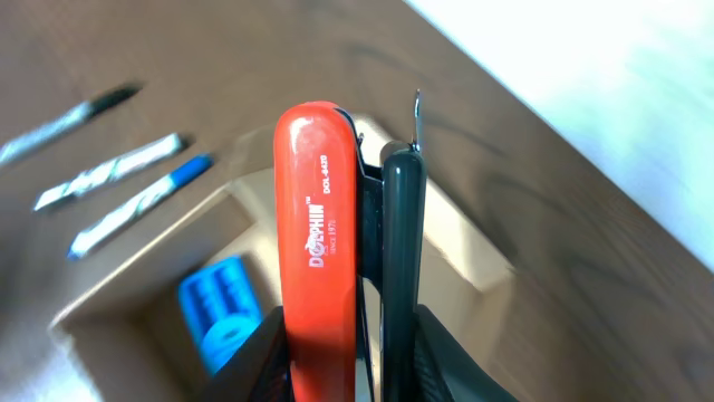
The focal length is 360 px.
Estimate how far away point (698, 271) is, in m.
0.36
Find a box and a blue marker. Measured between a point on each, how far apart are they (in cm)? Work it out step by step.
Box: at (119, 329), depth ≈ 27.5 cm
Blue marker: at (180, 178), depth ≈ 33.8 cm
Gap across the image ≈ 12.1 cm
Depth gap = 33.8 - 27.5 = 6.3 cm
Straight-line distance = √(gap across the image² + depth gap²) = √(12.1² + 6.3²) = 13.6 cm
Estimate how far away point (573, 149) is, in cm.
39.3
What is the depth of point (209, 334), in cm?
29.0
